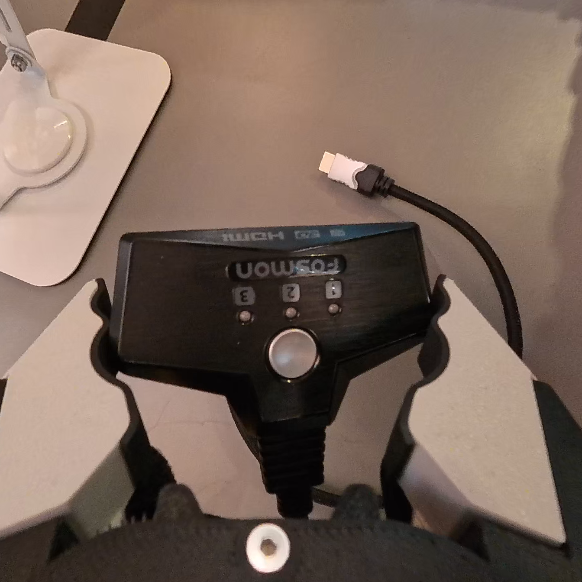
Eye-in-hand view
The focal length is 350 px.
How much distance separates the camera from pixel (94,247)?
Answer:
Looks like 275 millimeters.
quick check: pixel (177,220) or pixel (241,537) closer to cam?
Answer:
Pixel (241,537) is the nearer one.
In this image, which is closer: pixel (391,343) or pixel (524,431)?
Answer:
Pixel (524,431), it seems.
what is distance of pixel (57,467) to the camera
Answer:
60 millimeters or so.
